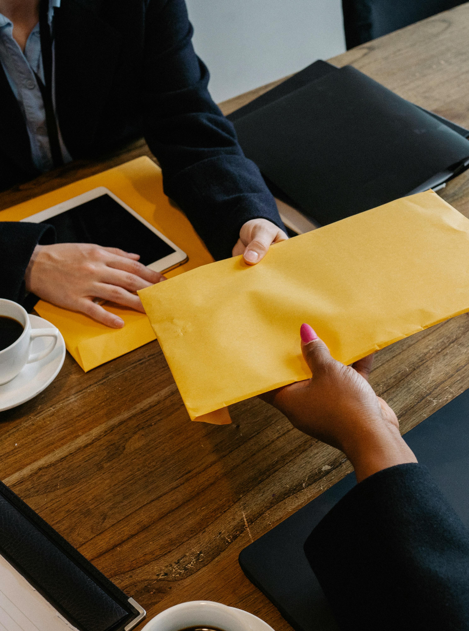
1. What distance is the white tablet located at 111,228 from the camera at? Answer in inches.
31.1
2. Which one's further back, pixel 7,199 or pixel 338,381?
pixel 7,199
3. Estimate depth: pixel 420,143. Answer in inches.
30.7
